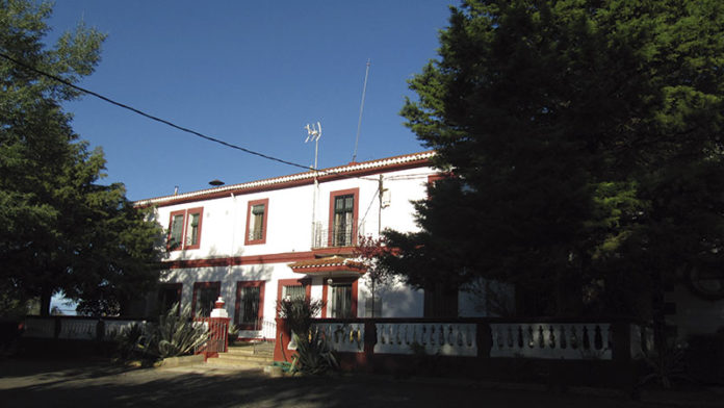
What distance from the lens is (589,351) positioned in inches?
357

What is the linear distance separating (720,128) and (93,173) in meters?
19.5

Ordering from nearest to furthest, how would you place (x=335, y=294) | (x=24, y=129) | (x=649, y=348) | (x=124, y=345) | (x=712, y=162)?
(x=712, y=162) → (x=649, y=348) → (x=24, y=129) → (x=124, y=345) → (x=335, y=294)

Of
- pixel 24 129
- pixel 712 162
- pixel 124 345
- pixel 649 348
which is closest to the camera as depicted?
pixel 712 162

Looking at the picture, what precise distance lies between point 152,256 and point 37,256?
571 cm

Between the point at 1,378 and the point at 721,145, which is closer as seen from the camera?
the point at 721,145

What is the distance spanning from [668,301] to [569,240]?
478cm

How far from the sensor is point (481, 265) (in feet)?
31.6

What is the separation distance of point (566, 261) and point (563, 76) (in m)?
3.31

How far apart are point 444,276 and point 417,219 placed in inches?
72.3

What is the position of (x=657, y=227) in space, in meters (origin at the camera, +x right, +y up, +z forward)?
(4.41, -0.35, 8.20)

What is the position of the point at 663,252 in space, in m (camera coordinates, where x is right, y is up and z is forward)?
(4.49, -0.72, 8.20)

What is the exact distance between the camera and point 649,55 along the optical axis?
28.9 ft

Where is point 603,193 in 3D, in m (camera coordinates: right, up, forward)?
(3.74, 0.17, 8.52)

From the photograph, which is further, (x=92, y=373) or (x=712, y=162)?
(x=92, y=373)

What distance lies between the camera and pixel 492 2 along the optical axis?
11.0 metres

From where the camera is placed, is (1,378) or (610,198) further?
(1,378)

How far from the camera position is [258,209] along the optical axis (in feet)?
72.3

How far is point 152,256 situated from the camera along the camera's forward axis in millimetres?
22969

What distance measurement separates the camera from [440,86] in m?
11.9

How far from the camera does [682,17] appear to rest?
9.42 metres

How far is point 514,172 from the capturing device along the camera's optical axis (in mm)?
8875

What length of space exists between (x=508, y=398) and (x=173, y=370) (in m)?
8.81
